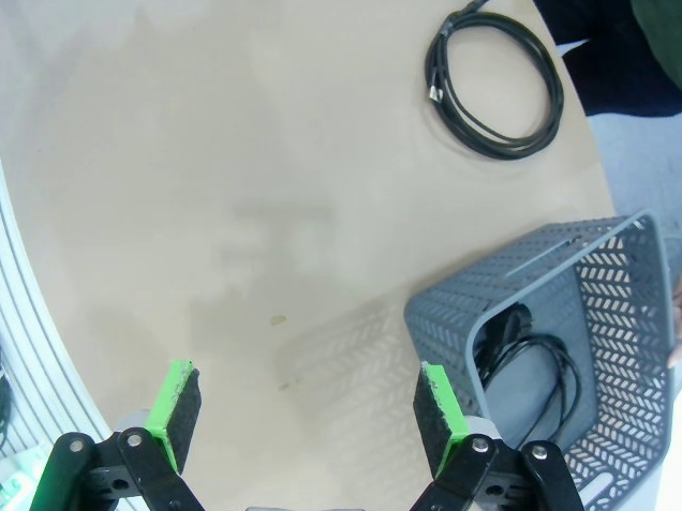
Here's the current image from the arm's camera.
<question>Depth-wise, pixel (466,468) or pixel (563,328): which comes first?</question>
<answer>pixel (466,468)</answer>
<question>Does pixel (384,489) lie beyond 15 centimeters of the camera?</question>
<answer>yes</answer>
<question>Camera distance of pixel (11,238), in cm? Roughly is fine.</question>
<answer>26 centimeters</answer>
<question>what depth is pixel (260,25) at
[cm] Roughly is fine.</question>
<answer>30 centimeters</answer>
